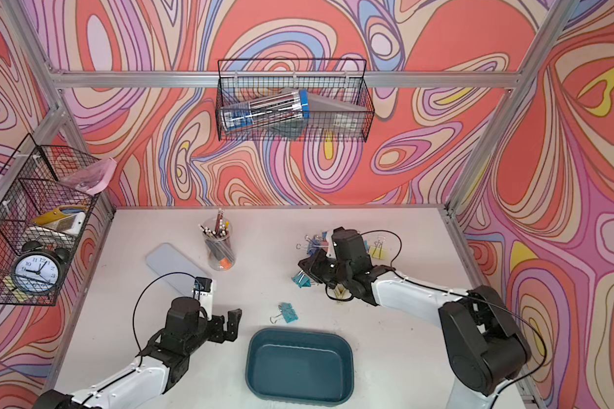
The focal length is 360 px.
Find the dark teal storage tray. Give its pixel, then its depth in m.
(284, 367), 0.890 m
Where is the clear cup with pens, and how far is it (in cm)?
(219, 244), 98.2 cm
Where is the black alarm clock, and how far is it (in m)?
(36, 272), 0.685 m
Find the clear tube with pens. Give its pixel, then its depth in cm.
(294, 106), 79.4 cm
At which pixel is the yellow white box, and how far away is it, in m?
(70, 219), 0.760 m
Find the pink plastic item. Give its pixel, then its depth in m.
(93, 179), 0.786 m
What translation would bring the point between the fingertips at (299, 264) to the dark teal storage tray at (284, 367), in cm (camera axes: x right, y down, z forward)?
-4.4, 25.0, -6.1
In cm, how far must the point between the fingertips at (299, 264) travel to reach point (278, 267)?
13.3
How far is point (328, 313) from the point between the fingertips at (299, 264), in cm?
16.1
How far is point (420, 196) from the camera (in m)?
1.245
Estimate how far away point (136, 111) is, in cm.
99.8
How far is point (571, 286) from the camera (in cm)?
77.8
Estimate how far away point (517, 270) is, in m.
0.946
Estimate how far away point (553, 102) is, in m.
0.834
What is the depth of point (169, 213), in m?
1.252
